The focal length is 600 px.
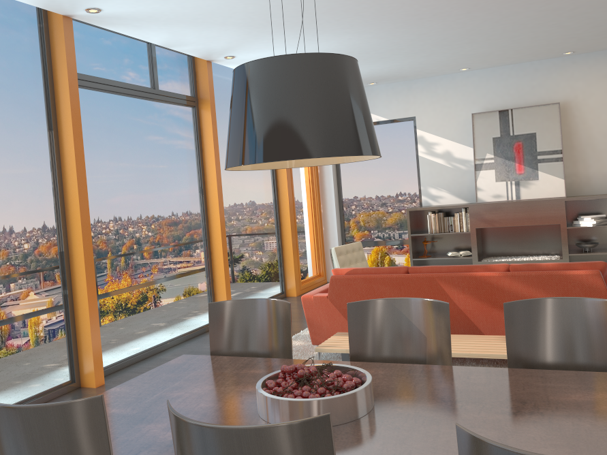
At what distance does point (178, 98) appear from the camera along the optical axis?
672cm

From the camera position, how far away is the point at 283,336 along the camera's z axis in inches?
120

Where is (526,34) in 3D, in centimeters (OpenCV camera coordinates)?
(260, -225, 703)

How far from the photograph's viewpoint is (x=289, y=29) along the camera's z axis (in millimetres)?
5985

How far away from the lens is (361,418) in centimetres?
209

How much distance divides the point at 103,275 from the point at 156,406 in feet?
11.2

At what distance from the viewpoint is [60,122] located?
5061mm

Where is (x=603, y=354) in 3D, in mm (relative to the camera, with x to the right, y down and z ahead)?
(1218, 515, 2484)

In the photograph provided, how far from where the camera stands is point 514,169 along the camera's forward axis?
28.5 ft

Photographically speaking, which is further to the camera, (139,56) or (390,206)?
(390,206)

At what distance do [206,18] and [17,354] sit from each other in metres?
3.24

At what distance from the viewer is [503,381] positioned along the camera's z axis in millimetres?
2358

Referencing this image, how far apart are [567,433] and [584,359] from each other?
786 millimetres

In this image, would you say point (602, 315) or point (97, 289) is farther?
point (97, 289)

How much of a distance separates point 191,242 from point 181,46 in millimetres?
2155

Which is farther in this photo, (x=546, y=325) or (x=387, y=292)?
(x=387, y=292)

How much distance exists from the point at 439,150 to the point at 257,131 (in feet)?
25.6

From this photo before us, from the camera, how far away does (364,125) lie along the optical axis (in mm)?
2018

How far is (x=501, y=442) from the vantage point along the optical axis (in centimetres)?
182

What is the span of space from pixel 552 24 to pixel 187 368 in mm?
5795

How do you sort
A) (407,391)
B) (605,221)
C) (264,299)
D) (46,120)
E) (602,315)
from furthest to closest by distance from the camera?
(605,221), (46,120), (264,299), (602,315), (407,391)

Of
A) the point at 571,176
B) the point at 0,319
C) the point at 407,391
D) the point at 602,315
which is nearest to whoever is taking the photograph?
the point at 407,391

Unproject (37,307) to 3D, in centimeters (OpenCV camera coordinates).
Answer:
(-214, 64, 485)
